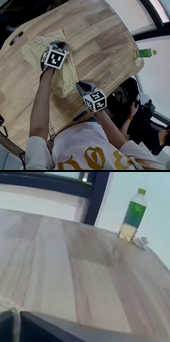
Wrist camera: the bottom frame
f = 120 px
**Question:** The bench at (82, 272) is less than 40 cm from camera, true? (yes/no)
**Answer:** yes

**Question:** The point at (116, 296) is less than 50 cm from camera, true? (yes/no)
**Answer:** yes

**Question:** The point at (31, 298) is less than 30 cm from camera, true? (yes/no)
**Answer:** yes

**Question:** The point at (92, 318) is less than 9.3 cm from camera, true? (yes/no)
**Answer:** no

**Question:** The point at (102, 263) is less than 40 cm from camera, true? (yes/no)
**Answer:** yes

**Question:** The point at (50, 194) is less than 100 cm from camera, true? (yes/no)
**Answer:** yes

